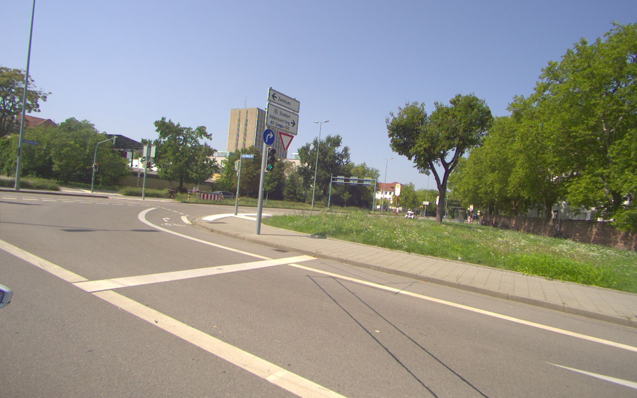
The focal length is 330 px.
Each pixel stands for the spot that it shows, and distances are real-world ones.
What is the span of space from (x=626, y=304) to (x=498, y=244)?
6009 mm

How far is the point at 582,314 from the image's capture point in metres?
6.52

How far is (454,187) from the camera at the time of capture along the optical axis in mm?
62734

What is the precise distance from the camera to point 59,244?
23.0 feet

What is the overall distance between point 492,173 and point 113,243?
47.2 metres

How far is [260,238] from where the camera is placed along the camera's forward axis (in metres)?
11.4

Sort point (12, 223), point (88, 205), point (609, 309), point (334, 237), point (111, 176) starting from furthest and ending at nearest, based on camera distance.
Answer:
point (111, 176) → point (88, 205) → point (334, 237) → point (12, 223) → point (609, 309)

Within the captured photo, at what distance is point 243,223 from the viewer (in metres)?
15.8

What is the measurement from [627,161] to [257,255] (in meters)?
28.8

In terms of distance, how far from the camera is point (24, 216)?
10.4m

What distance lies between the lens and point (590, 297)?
7.60m

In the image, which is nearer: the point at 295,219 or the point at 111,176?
the point at 295,219

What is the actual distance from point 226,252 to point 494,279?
701 centimetres

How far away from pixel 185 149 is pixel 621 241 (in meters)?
53.6

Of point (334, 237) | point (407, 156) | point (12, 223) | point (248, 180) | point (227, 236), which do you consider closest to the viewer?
point (12, 223)

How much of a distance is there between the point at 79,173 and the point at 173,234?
47560mm

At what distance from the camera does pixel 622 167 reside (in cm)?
2365

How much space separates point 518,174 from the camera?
35882mm

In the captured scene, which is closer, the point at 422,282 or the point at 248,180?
the point at 422,282

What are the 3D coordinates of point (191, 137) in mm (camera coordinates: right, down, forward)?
(-21898, -11528, 55873)

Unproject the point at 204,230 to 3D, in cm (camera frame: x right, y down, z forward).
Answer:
(-449, 84, 1271)

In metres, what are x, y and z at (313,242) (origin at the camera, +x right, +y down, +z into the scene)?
(-0.23, 1.19, 11.76)

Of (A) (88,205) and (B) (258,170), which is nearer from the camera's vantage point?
(A) (88,205)
